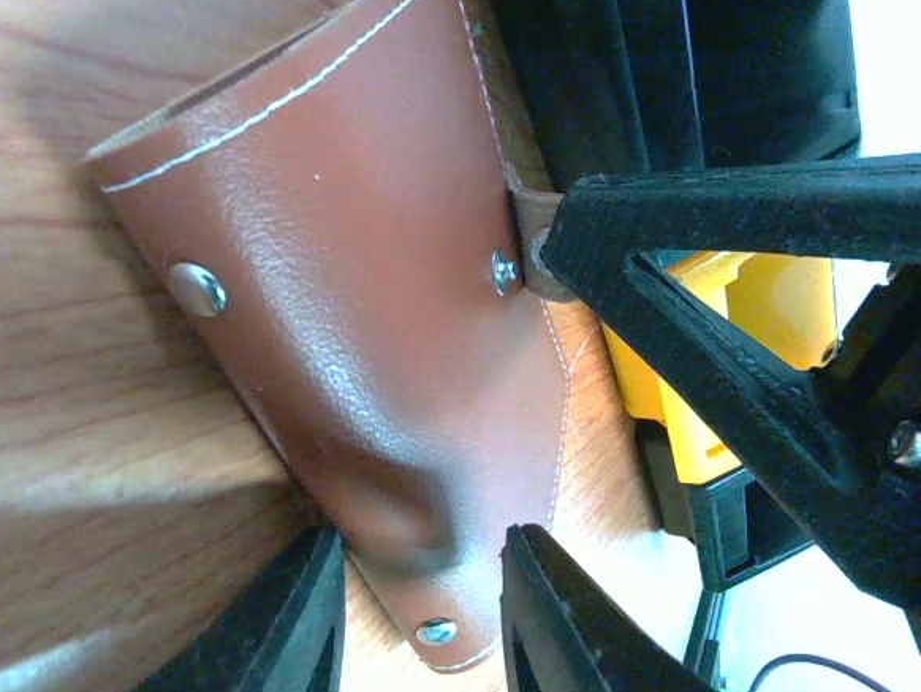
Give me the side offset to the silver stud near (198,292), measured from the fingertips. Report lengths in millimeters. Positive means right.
-21
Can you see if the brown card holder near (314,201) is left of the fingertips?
Yes
